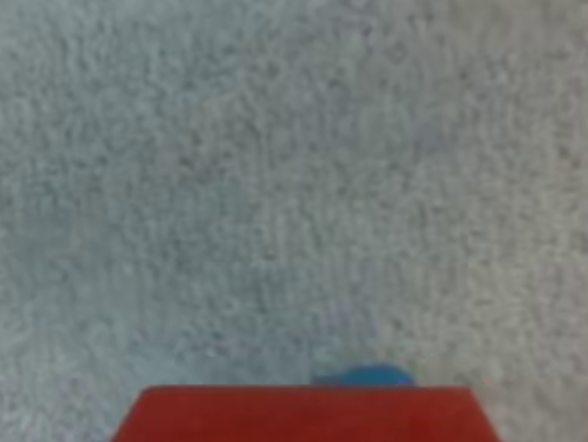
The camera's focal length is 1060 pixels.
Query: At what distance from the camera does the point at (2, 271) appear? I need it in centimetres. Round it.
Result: 19 cm.
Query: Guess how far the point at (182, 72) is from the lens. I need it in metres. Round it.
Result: 0.19 m or so.
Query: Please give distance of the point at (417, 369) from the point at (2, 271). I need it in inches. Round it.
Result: Estimated: 3 in.
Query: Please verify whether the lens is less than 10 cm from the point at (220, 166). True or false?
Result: false
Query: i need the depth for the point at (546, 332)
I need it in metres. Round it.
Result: Estimated at 0.19 m.
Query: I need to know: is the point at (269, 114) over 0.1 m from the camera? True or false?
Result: true
